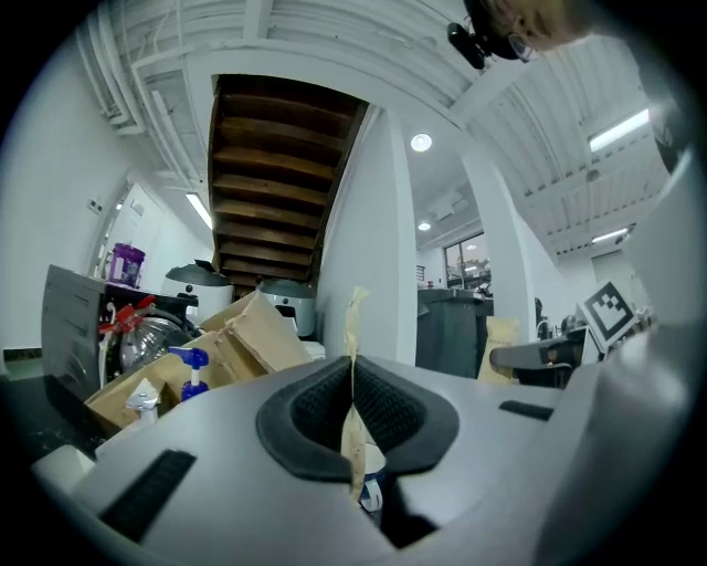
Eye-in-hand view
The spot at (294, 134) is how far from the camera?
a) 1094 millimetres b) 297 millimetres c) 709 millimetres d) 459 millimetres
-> a
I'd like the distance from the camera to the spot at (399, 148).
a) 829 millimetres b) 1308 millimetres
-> a
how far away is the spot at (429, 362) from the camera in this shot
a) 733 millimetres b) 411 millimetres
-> a
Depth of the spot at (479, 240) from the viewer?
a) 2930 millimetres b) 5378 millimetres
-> b
